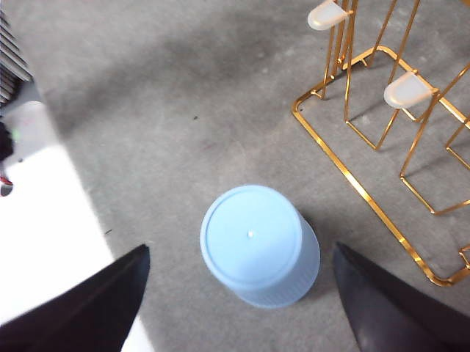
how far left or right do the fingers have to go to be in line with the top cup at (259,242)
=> right by 0.4 in
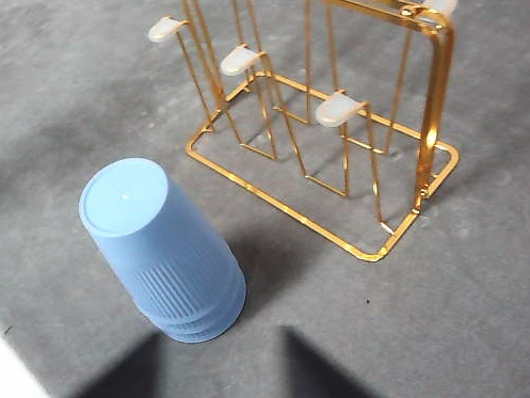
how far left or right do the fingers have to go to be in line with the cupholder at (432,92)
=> right by 5.1 in
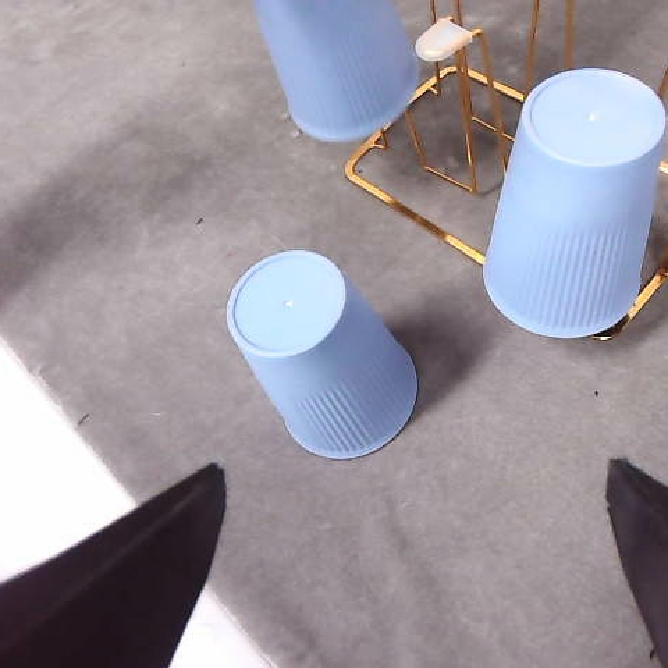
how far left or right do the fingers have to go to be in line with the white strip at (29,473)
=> left by 9.3 in
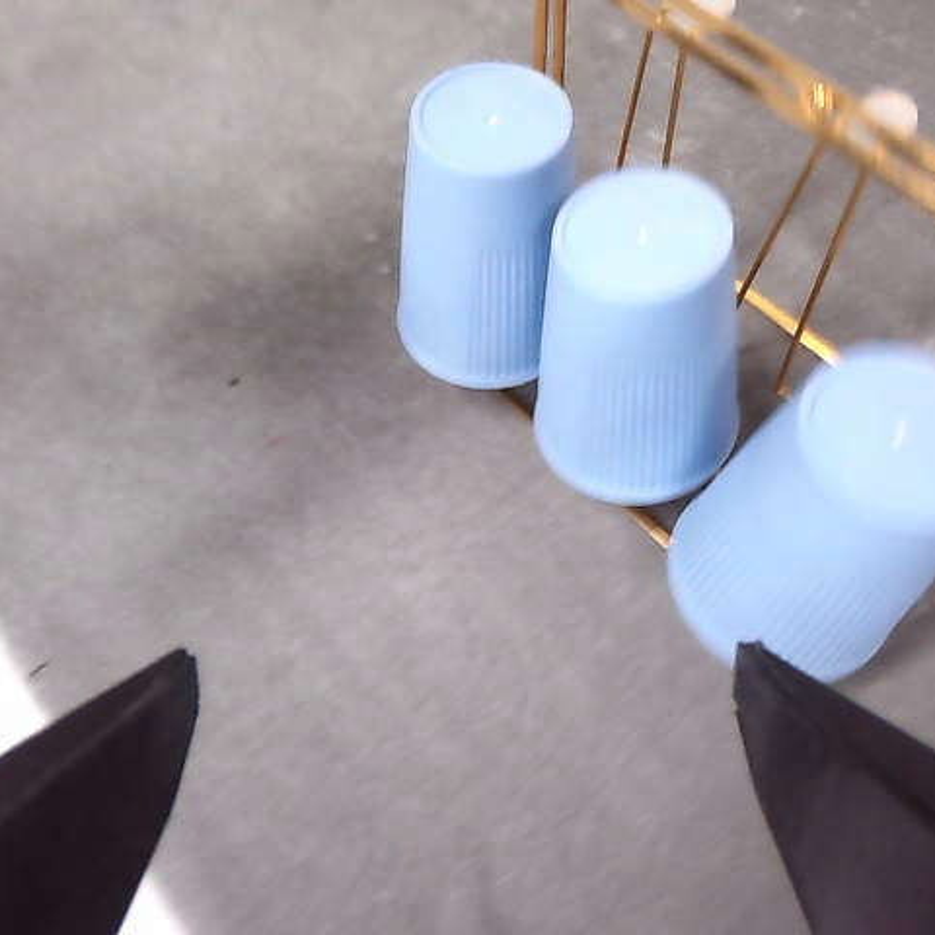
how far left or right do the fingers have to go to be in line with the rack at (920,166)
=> right by 5.4 in
